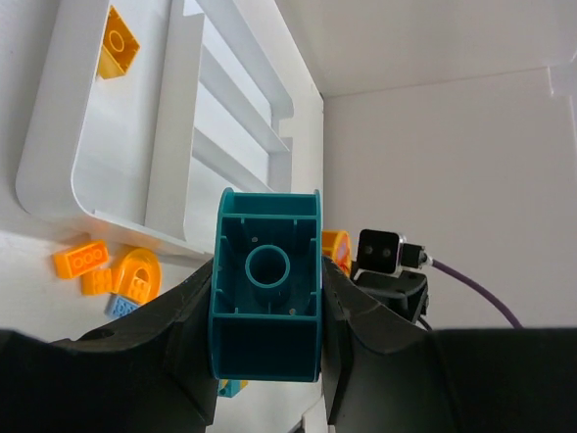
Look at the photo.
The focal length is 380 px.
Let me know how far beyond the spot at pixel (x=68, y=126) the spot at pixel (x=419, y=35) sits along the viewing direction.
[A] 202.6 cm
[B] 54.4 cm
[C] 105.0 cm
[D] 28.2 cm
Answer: B
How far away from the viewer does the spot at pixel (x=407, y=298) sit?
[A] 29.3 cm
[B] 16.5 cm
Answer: A
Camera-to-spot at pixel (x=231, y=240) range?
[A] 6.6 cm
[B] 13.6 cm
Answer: B
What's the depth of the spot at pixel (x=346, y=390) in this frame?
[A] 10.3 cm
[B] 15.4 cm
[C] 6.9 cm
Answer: C
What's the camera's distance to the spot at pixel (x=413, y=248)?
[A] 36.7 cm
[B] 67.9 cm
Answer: A
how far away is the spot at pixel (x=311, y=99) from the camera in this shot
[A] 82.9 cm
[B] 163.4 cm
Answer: A
